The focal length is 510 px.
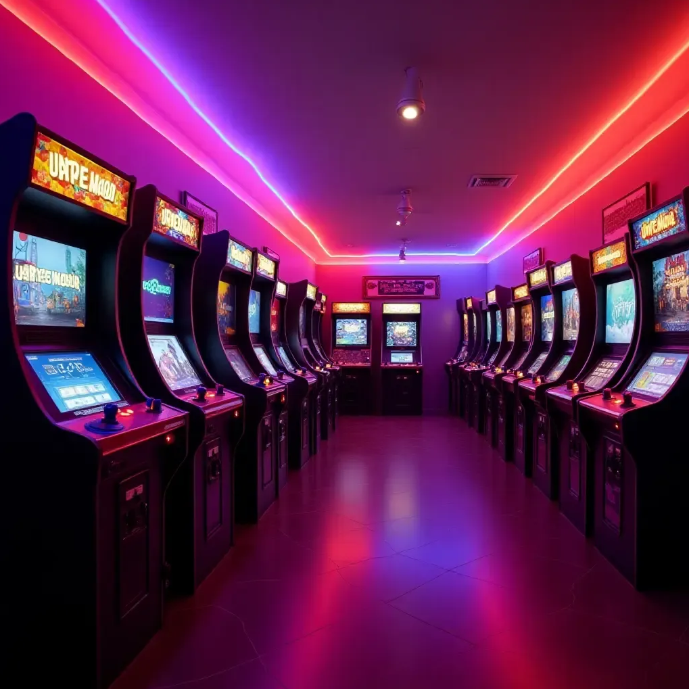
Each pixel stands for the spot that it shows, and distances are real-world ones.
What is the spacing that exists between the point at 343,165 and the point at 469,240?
432 cm

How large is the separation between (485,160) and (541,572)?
3690 mm

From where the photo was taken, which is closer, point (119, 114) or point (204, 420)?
point (204, 420)

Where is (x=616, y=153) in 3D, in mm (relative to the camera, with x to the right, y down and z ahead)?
(2405, -1689, 4503)

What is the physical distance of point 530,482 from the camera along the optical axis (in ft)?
15.6

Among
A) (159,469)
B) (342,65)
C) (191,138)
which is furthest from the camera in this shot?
(191,138)

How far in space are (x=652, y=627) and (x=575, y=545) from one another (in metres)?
1.00

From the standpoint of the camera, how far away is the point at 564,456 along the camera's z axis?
378 centimetres

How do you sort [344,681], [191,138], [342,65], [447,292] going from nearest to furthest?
[344,681] → [342,65] → [191,138] → [447,292]

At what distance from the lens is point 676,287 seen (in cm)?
287

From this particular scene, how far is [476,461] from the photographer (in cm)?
561

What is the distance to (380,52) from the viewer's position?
3.09m

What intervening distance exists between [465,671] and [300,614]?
0.80m

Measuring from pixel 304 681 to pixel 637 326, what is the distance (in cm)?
262

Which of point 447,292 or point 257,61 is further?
point 447,292

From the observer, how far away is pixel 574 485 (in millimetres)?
3578

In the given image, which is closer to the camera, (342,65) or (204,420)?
(204,420)

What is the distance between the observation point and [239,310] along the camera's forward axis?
13.1 feet

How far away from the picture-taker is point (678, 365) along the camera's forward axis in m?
2.70

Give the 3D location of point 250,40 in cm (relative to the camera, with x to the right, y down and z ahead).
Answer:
(-55, -177, 297)

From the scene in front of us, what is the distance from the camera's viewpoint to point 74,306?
2.09 m

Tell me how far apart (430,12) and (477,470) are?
4040 mm

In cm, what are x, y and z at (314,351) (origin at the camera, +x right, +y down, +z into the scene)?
(-45, 10, 768)
